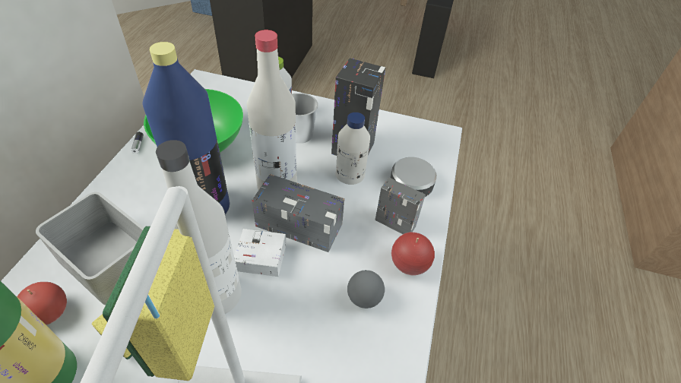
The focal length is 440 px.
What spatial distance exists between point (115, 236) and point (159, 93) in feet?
0.95

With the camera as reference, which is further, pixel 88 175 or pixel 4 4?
pixel 88 175

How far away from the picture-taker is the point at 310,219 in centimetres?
68.9

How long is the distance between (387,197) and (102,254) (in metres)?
0.47

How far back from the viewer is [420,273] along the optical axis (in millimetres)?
694

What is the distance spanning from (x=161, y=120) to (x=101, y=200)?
0.22m

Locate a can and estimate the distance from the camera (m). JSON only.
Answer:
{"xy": [415, 174], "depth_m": 0.821}

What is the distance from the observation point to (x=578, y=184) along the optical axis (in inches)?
73.53

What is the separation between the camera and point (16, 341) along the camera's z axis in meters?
0.47

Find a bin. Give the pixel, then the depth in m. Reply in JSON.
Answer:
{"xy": [92, 242], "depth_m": 0.720}

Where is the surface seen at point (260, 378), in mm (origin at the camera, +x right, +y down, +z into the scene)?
(-106, 249, 584)

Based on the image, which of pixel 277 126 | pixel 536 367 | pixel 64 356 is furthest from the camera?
pixel 536 367

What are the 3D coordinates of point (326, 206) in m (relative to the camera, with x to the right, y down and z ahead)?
(-0.023, 0.024, 0.709)

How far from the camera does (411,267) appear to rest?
677 mm

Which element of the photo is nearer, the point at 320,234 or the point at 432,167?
the point at 320,234

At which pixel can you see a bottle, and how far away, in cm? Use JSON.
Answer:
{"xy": [353, 150], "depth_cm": 77.5}

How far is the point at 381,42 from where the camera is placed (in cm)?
254.4

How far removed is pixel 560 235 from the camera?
66.02 inches

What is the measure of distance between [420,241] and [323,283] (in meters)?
0.17

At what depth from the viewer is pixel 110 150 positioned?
111.7cm
